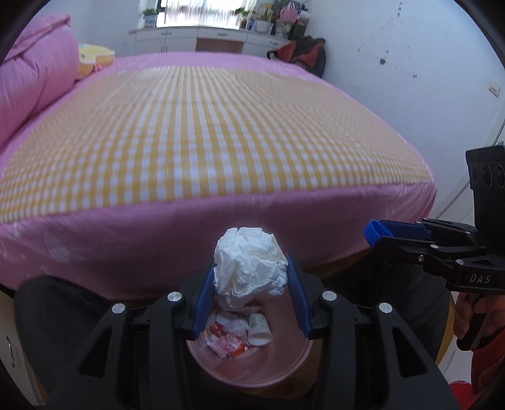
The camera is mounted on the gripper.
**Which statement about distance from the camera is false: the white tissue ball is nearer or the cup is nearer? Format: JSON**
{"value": "the cup is nearer"}

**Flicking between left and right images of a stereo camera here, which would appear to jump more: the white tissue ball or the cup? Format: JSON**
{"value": "the white tissue ball"}

